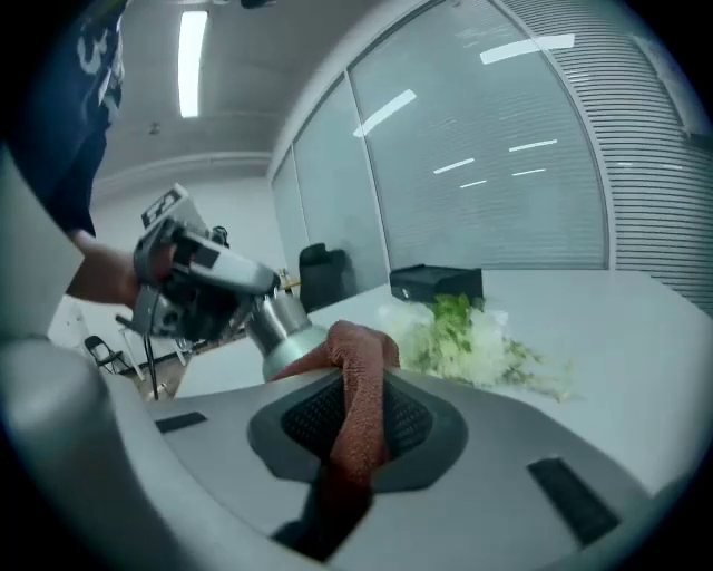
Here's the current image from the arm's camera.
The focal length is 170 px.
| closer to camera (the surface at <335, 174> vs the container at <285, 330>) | container at <285, 330> |
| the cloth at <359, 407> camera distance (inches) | 2.7 |
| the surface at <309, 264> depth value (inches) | 57.9 |
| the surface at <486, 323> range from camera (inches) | 6.5 |
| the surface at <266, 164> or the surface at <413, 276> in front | surface at <413, 276> |
